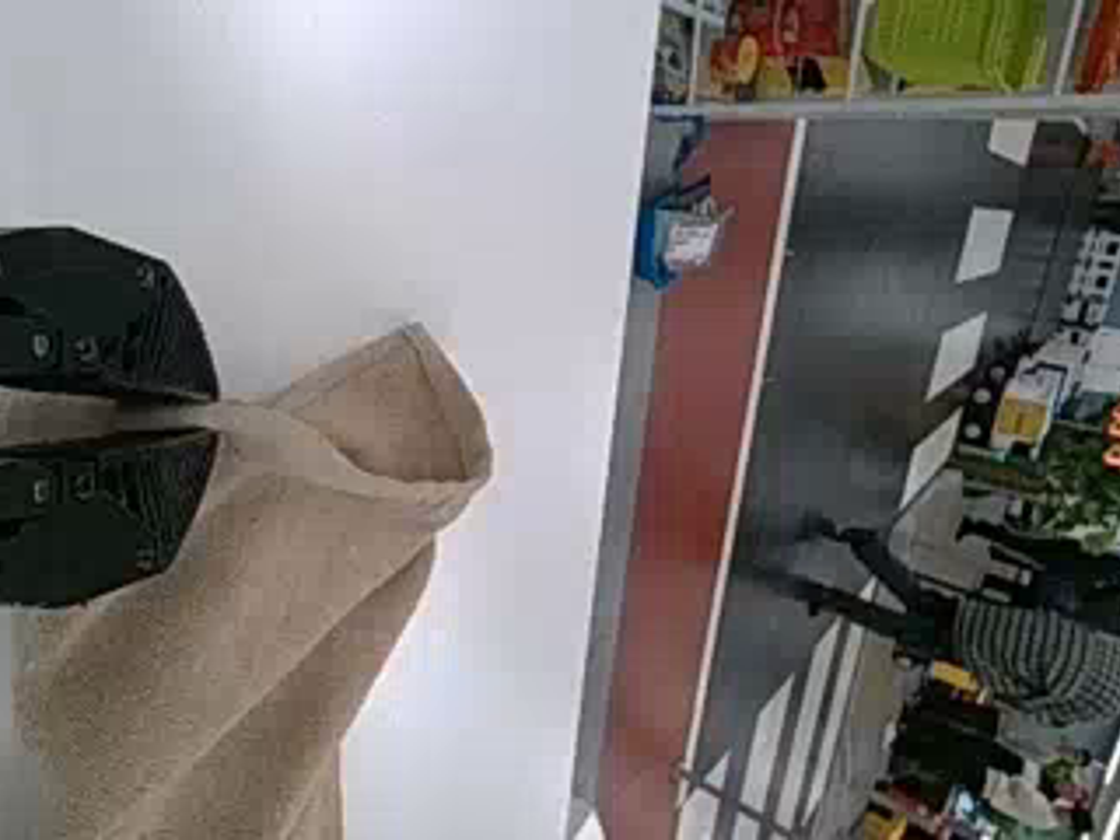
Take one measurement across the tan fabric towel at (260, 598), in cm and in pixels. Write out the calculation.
Actual span ≈ 17.9 cm
Opposite edges: (23, 631), (426, 576)
Apparent span = sqrt((426 - 23)^2 + (631 - 576)^2) = 407 px
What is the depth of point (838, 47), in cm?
128.3
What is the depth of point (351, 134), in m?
0.33
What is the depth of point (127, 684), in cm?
27.1
